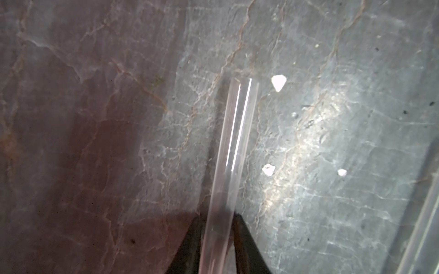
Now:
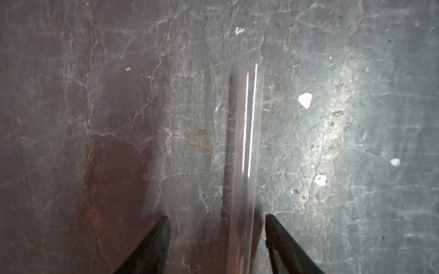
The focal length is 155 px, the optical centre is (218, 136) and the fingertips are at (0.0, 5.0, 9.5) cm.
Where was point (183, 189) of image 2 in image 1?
[122, 138]
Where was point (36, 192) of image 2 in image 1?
out of view
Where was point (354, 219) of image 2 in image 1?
[288, 216]
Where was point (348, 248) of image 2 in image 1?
[274, 241]
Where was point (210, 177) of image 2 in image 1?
[156, 133]
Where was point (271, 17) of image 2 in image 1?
out of view
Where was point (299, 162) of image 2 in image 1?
[253, 146]
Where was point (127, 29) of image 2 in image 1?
out of view
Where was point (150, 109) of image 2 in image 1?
[105, 34]
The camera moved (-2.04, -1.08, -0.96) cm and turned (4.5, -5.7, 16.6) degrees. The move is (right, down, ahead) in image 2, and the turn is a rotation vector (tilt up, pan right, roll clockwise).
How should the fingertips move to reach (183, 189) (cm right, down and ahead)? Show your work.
Same point in image 1: (122, 138)
Lens distortion: small
With the camera's turn undone = (122, 138) rotated by (-4.5, 5.7, -16.6) degrees = (147, 174)
Parallax in x = 147 - 183 = -36 px
Pixels from centre = 147 - 218 = -71 px
Depth = (focal length * move right - pixels from centre * move ahead) / parallax = (155 * (-2.04) - (-71) * (-0.96)) / (-36) = (-316.2 - 68.16) / (-36) = -384.36 / (-36) = 10.7 cm
Right of the camera: about -2.4 cm
Down from the camera: about 3.5 cm
Offset = (right, down, depth) - fingertips = (-2.4, 3.5, 10.7) - (0.0, 5.0, 9.5) = (-2.4, -1.5, 1.2) cm
Between the fingers? no
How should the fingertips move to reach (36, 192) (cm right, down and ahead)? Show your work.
Same point in image 1: out of view, so can't triangulate
Depth by eye: about 12.1 cm
Right of the camera: about -14.3 cm
Down from the camera: about 4.2 cm
Offset = (right, down, depth) - fingertips = (-14.3, 4.2, 12.1) - (0.0, 5.0, 9.5) = (-14.3, -0.8, 2.6) cm
Between the fingers? no
